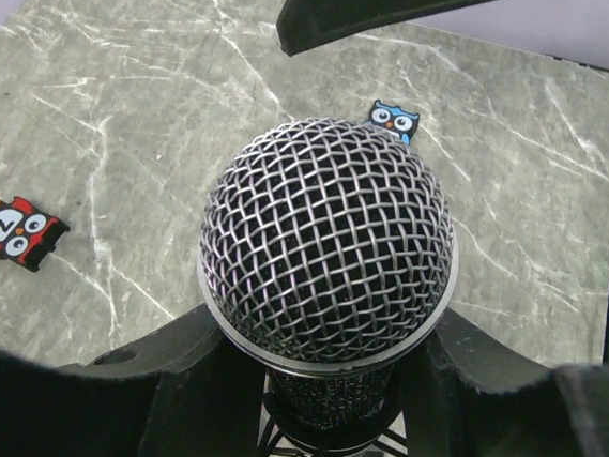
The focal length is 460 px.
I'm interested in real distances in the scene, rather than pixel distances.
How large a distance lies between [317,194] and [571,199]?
41.6cm

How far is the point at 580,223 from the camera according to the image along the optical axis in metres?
0.397

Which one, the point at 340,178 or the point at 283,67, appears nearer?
the point at 340,178

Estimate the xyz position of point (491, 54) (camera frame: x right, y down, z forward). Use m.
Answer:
(0.212, -0.197, 0.497)

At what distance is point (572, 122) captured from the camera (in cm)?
44.7

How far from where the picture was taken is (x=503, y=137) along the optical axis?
44.6cm

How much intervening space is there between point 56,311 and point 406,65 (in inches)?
16.25

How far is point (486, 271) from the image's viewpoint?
38.6 centimetres

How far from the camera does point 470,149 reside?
0.442 meters

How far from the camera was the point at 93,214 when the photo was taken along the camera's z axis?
1.466 ft

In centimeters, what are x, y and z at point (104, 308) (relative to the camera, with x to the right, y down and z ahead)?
(-16.4, 6.7, 40.5)

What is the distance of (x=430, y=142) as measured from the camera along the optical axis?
450 millimetres

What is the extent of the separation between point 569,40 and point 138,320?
1.787 ft

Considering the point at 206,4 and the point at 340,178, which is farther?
the point at 206,4

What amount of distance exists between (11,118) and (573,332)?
577 millimetres

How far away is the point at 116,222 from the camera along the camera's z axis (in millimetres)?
441

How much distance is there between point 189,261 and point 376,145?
354mm

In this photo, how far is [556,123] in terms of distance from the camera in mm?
447

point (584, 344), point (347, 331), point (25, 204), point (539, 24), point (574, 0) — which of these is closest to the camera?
point (347, 331)

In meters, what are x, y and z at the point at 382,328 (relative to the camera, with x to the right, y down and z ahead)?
(0.013, 0.016, 0.076)

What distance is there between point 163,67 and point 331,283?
51.3 centimetres

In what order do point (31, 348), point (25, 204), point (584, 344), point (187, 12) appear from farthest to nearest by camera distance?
point (187, 12) → point (25, 204) → point (31, 348) → point (584, 344)
